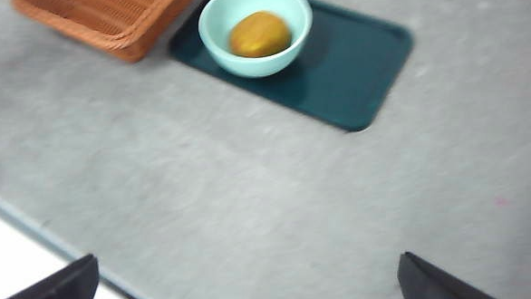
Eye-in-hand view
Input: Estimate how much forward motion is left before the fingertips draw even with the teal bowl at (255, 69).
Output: Roughly 351 millimeters ahead of the tips.
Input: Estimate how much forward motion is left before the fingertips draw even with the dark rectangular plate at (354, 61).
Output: Roughly 386 millimeters ahead of the tips.
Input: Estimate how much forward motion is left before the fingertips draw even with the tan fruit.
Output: Roughly 372 millimeters ahead of the tips.
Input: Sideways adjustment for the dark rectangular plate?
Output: Around 124 millimeters right.
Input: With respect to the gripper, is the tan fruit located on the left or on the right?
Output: Right, no doubt.
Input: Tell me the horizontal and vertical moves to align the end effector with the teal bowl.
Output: It needs 7 millimeters right and 12 millimeters up.
